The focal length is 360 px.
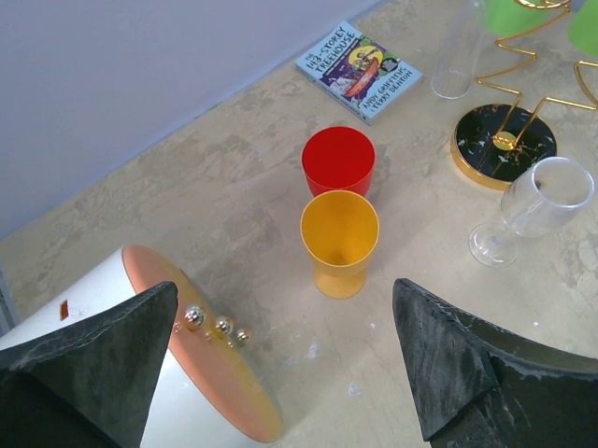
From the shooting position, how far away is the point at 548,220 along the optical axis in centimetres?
37.3

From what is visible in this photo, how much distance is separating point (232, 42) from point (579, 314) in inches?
26.20

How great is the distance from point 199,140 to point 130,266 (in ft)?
1.33

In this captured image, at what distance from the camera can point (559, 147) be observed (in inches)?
22.65

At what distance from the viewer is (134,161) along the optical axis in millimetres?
639

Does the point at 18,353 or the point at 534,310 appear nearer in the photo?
the point at 18,353

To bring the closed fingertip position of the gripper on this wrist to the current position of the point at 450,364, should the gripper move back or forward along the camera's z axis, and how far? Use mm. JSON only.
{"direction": "back", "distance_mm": 56}

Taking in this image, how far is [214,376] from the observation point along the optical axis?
0.27m

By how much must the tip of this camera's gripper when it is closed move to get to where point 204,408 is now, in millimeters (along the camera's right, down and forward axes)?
(-60, 99, 99)

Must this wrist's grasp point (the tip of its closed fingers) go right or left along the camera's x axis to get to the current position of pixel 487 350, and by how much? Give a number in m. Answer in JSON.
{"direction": "right", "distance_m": 0.047}

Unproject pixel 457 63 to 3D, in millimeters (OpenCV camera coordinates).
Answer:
(202, -214, 472)

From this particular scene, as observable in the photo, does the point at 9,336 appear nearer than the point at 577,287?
Yes

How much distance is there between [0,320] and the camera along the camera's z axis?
1.798ft

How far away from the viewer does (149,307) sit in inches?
4.74

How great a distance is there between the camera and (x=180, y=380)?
9.67 inches

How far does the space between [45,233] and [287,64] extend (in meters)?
0.52

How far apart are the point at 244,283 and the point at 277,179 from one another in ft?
0.59

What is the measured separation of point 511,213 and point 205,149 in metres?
0.48

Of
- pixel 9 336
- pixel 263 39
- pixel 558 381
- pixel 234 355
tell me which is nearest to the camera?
pixel 558 381

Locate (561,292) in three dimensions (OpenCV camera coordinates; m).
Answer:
(0.347, 0.088, 0.484)

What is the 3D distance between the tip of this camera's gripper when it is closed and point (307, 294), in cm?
37.3

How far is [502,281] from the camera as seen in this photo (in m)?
0.50

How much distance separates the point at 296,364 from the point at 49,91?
0.50 m

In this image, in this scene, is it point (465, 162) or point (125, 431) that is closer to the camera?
point (125, 431)

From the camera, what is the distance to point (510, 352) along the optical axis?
74mm

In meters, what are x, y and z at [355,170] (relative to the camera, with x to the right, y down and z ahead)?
(0.061, -0.067, 0.431)

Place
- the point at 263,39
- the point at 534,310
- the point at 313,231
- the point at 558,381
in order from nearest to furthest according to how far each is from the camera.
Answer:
the point at 558,381
the point at 313,231
the point at 534,310
the point at 263,39
